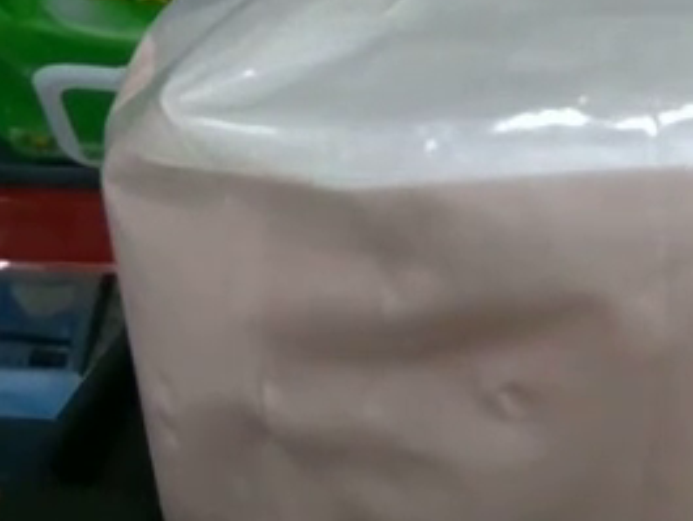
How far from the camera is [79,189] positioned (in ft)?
1.22

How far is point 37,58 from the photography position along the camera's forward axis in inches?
11.75

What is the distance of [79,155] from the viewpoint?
1.132 feet

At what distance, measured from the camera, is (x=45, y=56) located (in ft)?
0.98

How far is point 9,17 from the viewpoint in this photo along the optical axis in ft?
0.96

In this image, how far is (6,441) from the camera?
74.8cm

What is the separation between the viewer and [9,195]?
1.229 ft

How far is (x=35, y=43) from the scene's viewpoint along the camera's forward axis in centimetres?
29.5

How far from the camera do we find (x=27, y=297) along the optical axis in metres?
0.77
